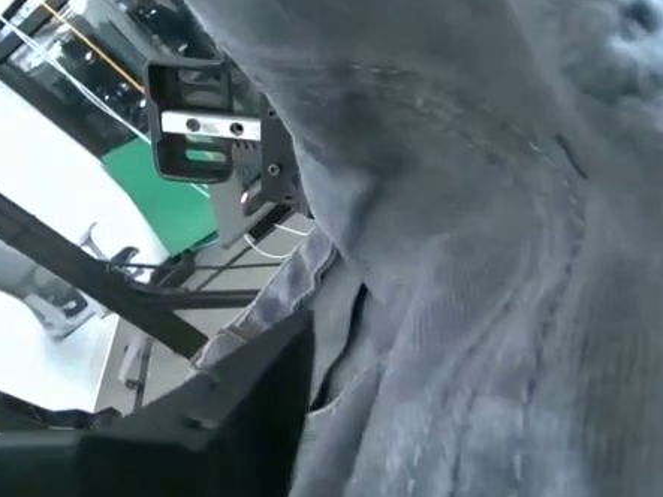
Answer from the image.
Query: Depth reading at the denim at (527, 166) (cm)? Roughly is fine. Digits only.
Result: 8
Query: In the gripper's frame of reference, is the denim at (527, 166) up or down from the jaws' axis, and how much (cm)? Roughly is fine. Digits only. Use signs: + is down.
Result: -4
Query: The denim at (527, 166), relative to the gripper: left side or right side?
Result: right
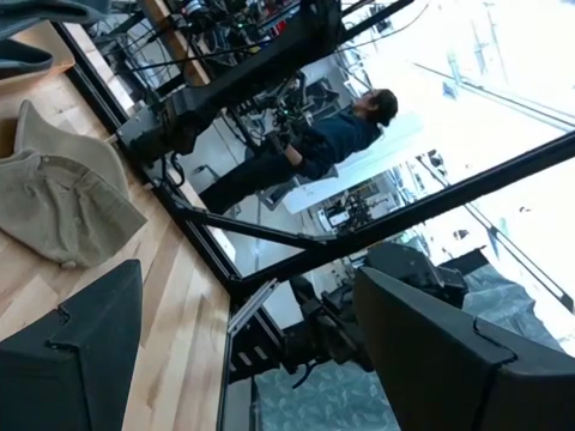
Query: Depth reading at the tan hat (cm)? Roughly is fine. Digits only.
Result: 47
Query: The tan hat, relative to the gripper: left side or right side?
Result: left
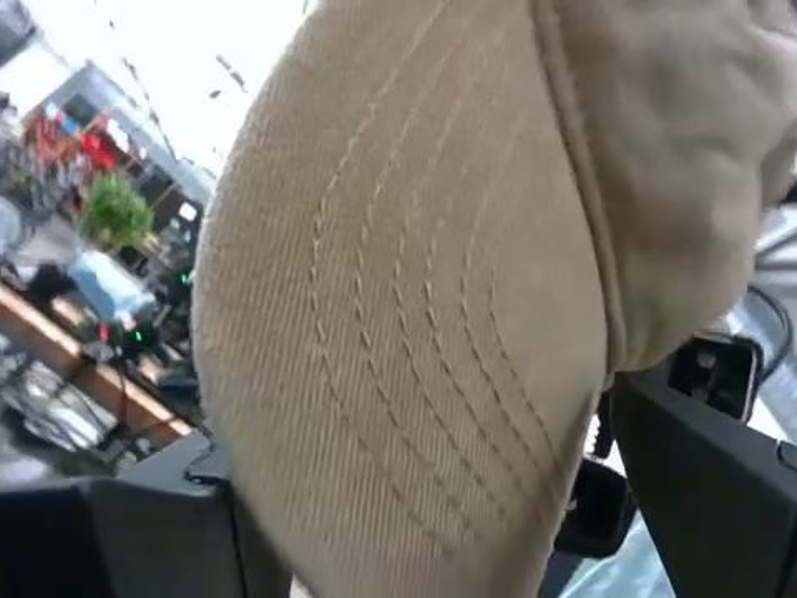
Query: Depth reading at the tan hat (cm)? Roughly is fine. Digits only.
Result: 9
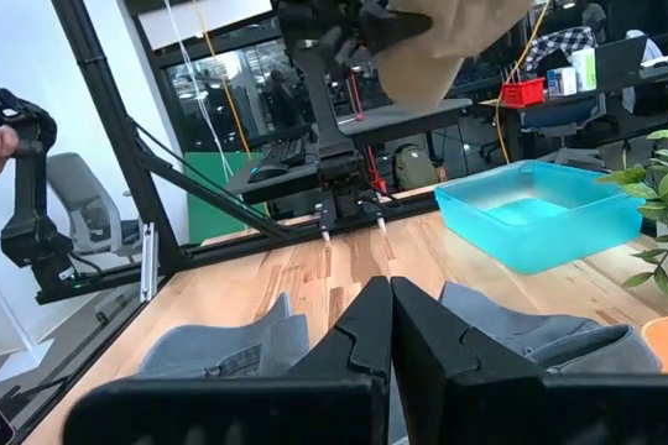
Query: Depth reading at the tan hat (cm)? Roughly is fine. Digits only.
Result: 48
